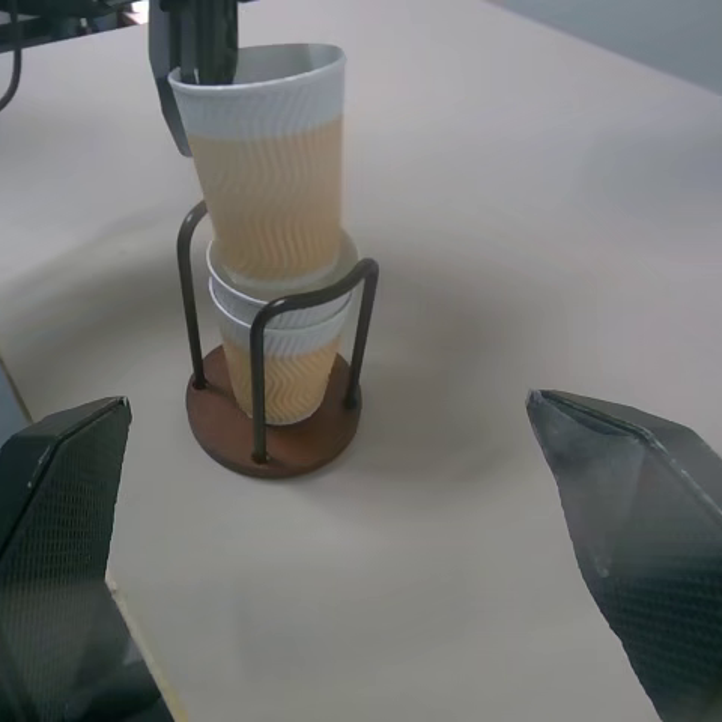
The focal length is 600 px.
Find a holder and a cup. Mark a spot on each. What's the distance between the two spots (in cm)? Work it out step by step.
Holder: at (306, 444), depth ≈ 32.9 cm
Cup: at (262, 131), depth ≈ 21.3 cm
Difference across the image ≈ 12.9 cm
Depth difference = 32.9 - 21.3 = 11.6 cm
Total distance = √(difference across the image² + depth difference²) = √(12.9² + 11.6²) = 17.3 cm
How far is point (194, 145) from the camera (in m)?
0.231
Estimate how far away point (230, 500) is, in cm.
31.4
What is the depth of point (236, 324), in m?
0.274
